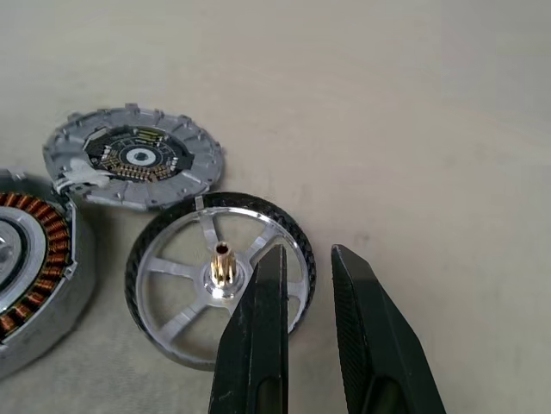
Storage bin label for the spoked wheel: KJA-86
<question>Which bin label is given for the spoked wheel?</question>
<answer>KJA-86</answer>
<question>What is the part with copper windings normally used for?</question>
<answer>It creates a magnetic field that makes a motor turn.</answer>
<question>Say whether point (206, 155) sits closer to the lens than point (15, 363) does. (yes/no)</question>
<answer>No</answer>
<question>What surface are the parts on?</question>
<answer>A plain, light beige-grey surface</answer>
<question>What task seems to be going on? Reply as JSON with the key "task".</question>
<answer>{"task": "assembling or disassembling a motor"}</answer>
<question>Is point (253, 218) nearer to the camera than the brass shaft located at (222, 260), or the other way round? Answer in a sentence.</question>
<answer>The closer one is the brass shaft located at (222, 260).</answer>
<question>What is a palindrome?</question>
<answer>A palindrome is a word or phrase that reads the same forwards and backwards.</answer>
